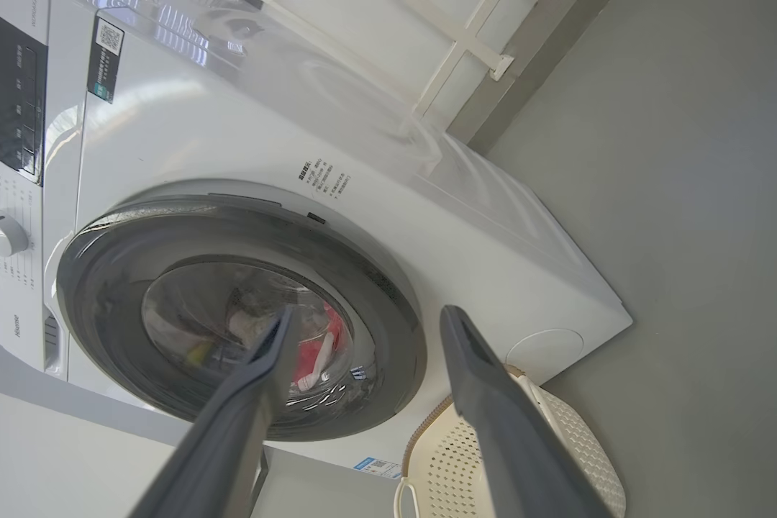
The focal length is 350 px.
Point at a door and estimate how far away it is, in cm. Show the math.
Location: (108, 287)
Opposite edges: (58, 271), (423, 355)
Apparent span = √((423 - 58)² + (355 - 271)²) = 375 px
True span ≈ 40.7 cm
Distance from the camera = focal length · true span / apparent span = 350 · 40.7 / 375 = 38.0 cm
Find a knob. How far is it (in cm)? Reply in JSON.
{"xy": [1, 233], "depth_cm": 38.0}
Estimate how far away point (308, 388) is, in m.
0.56
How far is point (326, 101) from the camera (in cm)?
40.1
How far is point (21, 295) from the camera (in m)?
0.45
